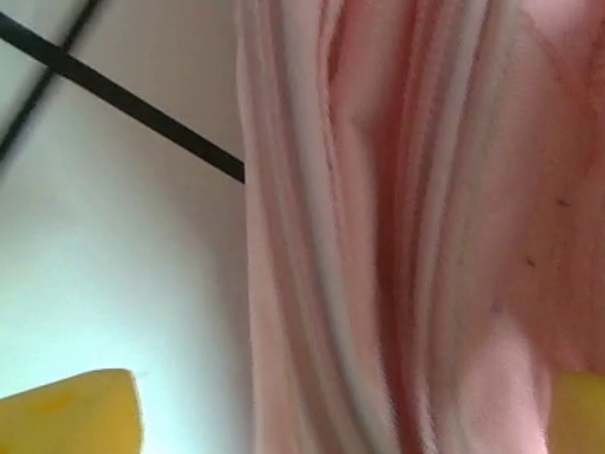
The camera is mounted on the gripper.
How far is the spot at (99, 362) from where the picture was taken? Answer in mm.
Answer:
133 mm
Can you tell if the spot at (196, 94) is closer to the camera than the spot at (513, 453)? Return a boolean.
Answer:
false
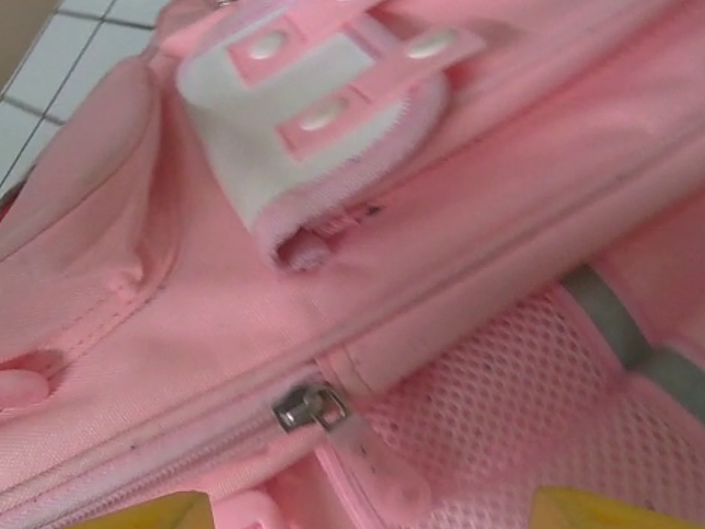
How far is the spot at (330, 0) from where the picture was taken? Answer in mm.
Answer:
199 mm
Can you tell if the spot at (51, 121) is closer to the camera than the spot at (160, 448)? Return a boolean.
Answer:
false
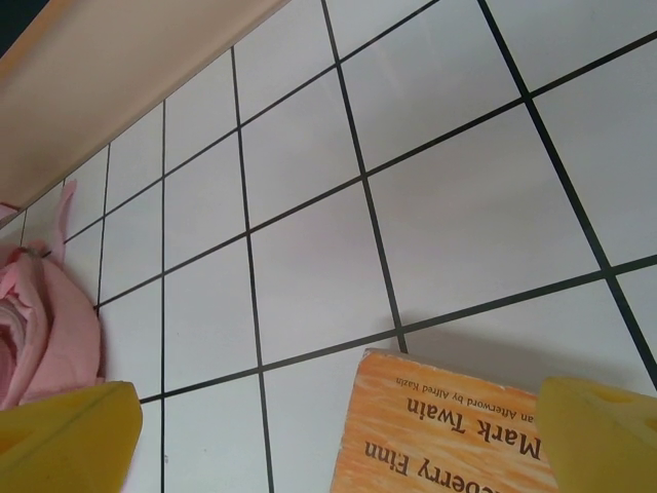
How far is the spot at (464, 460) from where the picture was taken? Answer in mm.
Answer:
165 mm
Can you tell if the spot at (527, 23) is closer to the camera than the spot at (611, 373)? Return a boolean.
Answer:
false
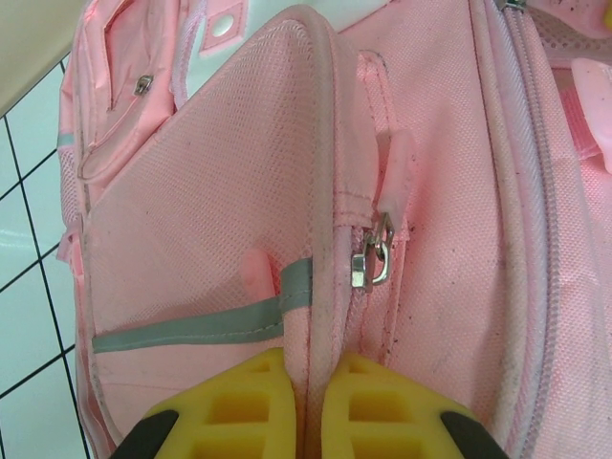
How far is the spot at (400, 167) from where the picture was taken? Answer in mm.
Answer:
102 mm
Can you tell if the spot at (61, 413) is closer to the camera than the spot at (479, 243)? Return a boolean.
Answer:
false
